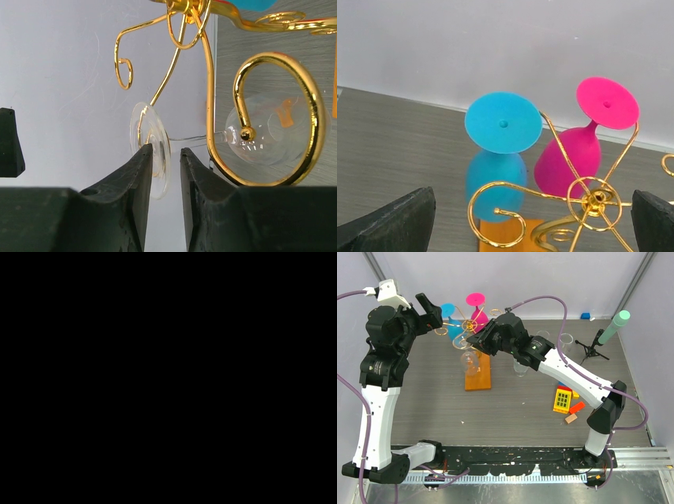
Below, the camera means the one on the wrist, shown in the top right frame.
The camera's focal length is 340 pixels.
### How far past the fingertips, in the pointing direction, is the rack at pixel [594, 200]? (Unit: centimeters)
Approx. 8.9 cm.

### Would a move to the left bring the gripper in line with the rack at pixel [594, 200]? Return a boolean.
False

